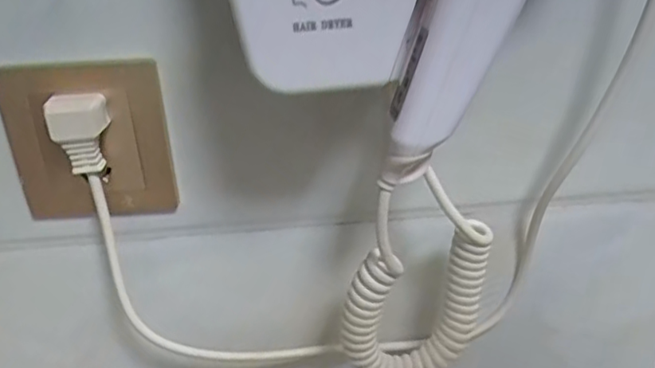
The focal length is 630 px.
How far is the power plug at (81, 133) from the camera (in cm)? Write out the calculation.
Edge pixels: (77, 93), (77, 174)
Physical size ≈ 4.3 cm
Apparent size = 174 - 93 = 81 px
Depth = focal length × physical size / apparent size = 630 × 4.3 / 81 = 33.4 cm
